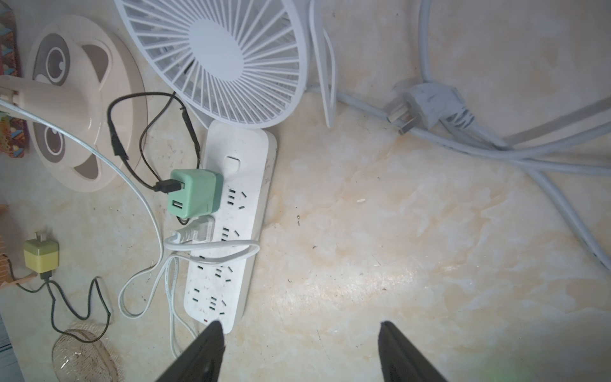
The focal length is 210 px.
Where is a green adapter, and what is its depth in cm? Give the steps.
Pixel: (193, 195)
Edges: (191, 217), (198, 169)
Apparent size = √((198 - 191)² + (217 - 169)²) = 49 px
Real size ≈ 4.3 cm
Distance from the camera = focal length × real size / apparent size = 210 × 4.3 / 49 = 18.4 cm
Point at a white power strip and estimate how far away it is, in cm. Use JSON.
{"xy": [228, 231], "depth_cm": 23.5}
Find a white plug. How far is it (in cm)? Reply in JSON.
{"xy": [198, 231], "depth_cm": 22.1}
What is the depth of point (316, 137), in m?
0.223
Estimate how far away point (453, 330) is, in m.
0.208
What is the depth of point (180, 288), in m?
0.298
